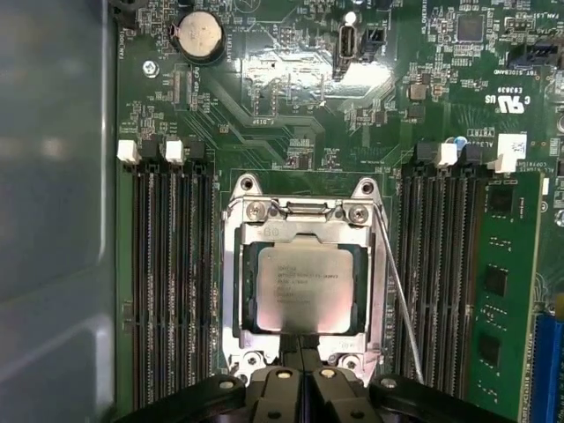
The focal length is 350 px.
Grasp planning: width of the coin battery seen at (198, 35)? Answer in a sentence.
Answer: From the image, the width of the coin battery seen at (198, 35) is estimated at 0.9 inches.
What's the depth to the cpu cover seen at (304, 231)? Answer in a sentence.
Answer: The distance between the lens and the cpu cover seen at (304, 231) is 6.2 inches.
